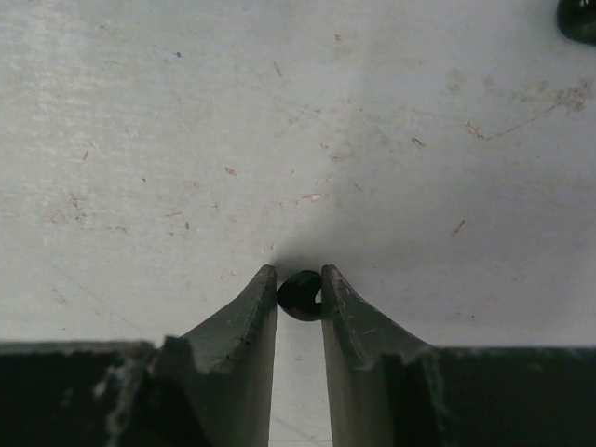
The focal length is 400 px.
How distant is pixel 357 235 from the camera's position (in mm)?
146

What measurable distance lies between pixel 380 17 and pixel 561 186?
8.8 centimetres

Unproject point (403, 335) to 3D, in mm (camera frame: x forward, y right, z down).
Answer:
(83, 22, 23)

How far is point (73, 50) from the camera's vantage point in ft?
0.379

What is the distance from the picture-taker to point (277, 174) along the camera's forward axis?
0.135m

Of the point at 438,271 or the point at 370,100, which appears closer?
the point at 370,100

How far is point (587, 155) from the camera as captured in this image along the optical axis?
137mm

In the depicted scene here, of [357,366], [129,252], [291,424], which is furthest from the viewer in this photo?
[291,424]

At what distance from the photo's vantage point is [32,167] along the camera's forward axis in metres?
0.130

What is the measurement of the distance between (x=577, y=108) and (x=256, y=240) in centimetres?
11.6

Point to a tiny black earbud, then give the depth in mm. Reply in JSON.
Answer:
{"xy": [300, 296], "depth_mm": 152}

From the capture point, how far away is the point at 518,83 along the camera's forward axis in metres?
0.125

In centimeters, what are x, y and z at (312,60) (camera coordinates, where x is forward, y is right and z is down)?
(11.9, 0.4, -4.9)

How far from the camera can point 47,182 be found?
132 millimetres

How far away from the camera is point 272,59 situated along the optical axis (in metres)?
0.119

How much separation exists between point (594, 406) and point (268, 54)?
0.113 metres

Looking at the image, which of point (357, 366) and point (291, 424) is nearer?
point (357, 366)
